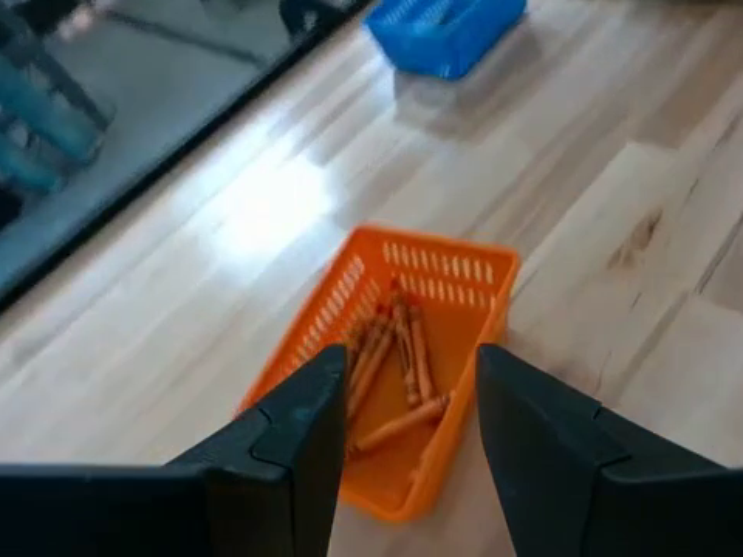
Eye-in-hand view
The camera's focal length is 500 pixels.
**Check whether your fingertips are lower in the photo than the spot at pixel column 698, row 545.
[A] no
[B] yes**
[A]

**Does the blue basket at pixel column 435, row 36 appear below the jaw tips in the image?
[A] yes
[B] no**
[B]

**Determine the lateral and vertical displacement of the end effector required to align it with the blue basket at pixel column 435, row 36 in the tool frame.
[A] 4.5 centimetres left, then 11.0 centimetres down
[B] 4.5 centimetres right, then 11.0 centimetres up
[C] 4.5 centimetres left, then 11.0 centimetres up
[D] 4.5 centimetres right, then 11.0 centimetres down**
[B]

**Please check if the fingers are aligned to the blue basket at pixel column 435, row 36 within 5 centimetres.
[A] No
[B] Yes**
[A]

